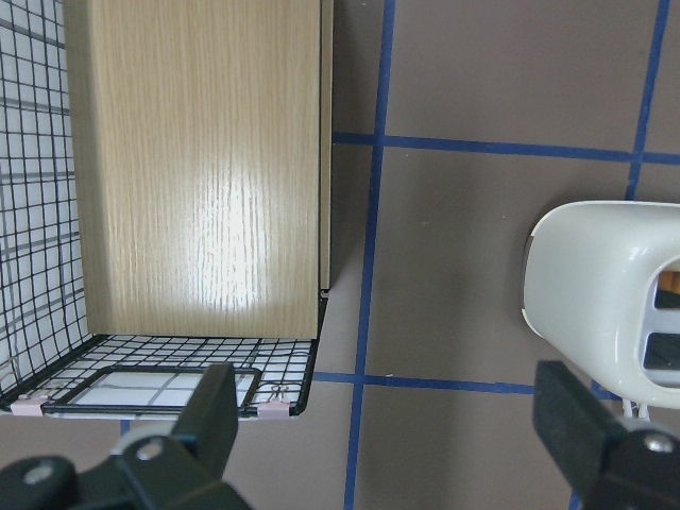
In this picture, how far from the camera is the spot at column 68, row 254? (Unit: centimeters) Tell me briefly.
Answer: Its depth is about 43.2 cm.
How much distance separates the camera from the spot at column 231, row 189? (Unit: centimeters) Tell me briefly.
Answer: Maybe 43.1 cm.
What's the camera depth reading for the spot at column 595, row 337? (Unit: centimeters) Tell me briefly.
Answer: I'd estimate 34.1 cm.
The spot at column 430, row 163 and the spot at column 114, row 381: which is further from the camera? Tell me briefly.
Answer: Looks like the spot at column 430, row 163.
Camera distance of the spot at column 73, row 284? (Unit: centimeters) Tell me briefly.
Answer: Its depth is about 43.9 cm.
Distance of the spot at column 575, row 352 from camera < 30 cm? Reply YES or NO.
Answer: NO
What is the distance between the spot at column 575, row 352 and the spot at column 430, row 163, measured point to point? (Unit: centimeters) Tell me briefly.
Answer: 21.0 cm or so.
